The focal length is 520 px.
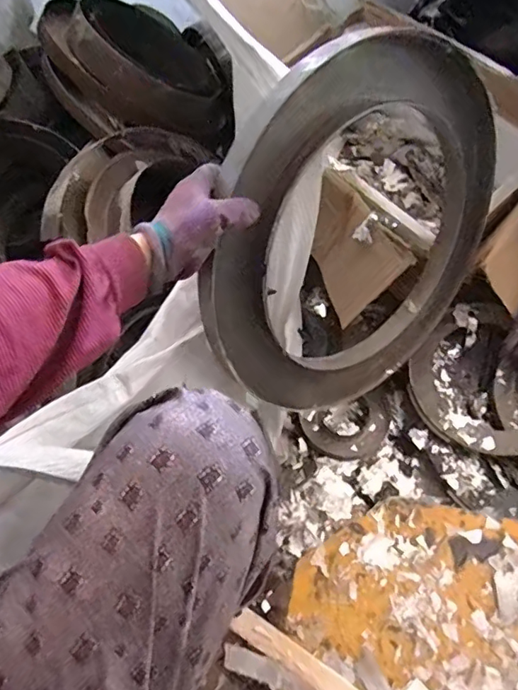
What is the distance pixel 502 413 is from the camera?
2.668 ft

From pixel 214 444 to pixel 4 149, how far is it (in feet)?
1.896

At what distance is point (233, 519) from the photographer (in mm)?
334

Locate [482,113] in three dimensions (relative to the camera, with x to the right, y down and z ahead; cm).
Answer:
(27.0, -27.9, 62.3)

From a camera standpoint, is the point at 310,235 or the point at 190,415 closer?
the point at 190,415

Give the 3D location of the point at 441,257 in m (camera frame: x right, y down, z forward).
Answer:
(0.260, -0.124, 0.734)

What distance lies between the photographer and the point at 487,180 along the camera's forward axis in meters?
0.716

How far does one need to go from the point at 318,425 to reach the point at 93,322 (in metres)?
0.547

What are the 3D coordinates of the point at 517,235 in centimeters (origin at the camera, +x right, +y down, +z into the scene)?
(38.9, -16.6, 77.8)

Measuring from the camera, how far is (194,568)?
1.060ft

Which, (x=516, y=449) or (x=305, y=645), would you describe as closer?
(x=305, y=645)

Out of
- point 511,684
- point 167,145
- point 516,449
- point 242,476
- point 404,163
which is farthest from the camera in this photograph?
point 404,163

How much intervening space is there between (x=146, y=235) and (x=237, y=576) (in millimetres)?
273

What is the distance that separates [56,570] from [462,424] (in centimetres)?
63.5

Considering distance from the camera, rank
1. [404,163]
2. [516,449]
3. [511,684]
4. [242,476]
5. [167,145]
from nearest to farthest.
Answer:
[242,476], [511,684], [167,145], [516,449], [404,163]

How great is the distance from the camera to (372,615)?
49.9cm

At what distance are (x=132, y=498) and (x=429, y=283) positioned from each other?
570 mm

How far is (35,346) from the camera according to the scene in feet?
1.155

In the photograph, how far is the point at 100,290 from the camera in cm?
38.6

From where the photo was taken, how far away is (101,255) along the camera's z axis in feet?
1.306

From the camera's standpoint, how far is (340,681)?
1.568ft

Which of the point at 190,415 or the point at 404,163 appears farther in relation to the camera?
the point at 404,163

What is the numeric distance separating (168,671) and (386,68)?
0.625 metres
